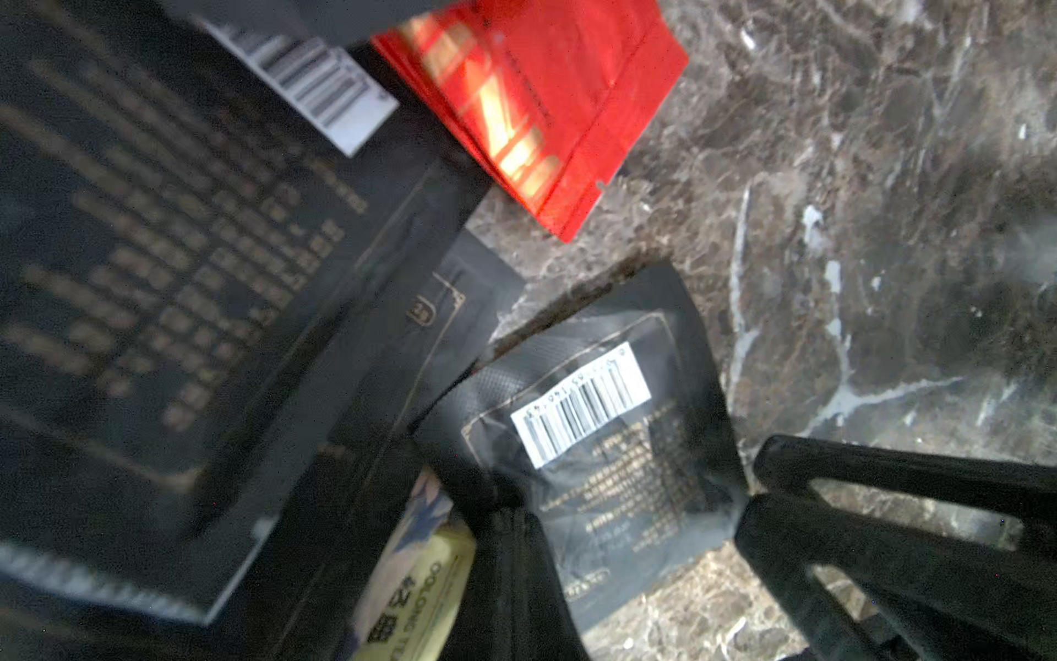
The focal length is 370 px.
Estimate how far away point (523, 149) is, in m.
0.072
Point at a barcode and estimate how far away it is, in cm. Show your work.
Position in the image: (603, 389)
Endpoints: (521, 442), (639, 368)
Span in the image = sqrt((639 - 521)^2 + (442 - 368)^2) = 139 px
Physical span: about 3.4 cm
Distance = focal length * physical span / span in the image = 370 * 3.4 / 139 = 9.1 cm
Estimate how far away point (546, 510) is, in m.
0.093
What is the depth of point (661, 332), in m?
0.095
